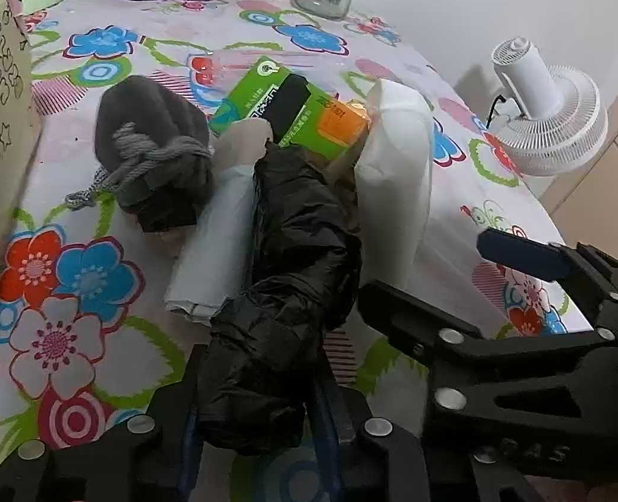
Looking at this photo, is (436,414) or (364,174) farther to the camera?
(364,174)

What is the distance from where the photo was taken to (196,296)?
0.391 feet

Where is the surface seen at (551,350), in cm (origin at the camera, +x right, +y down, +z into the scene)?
(7.3, 2.8, 8.8)

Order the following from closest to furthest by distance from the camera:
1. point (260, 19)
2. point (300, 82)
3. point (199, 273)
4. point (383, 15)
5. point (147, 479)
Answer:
point (147, 479) < point (199, 273) < point (300, 82) < point (260, 19) < point (383, 15)

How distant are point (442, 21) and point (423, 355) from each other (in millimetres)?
730

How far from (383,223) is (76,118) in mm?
190

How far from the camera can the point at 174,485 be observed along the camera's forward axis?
0.058 m

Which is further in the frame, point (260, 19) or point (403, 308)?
point (260, 19)

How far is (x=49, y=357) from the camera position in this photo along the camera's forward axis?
0.347 ft

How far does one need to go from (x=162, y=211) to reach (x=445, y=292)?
0.475 ft

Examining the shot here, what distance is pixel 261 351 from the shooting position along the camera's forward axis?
90 millimetres

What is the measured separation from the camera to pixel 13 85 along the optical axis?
4.45 inches

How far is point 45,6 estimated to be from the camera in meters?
0.283

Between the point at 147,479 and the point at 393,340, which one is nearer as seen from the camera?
the point at 147,479

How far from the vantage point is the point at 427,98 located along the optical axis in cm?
34.1

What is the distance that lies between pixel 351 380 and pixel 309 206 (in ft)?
0.239

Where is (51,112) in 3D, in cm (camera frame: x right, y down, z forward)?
(-16.0, -9.1, 17.9)

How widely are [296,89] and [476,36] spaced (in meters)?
0.711

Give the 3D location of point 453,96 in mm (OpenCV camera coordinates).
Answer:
(176, -180, 382)

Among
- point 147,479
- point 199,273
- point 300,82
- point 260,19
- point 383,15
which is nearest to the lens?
point 147,479

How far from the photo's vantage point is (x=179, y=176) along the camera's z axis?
121mm

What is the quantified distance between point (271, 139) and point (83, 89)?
0.154m

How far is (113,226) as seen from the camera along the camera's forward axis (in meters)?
0.148
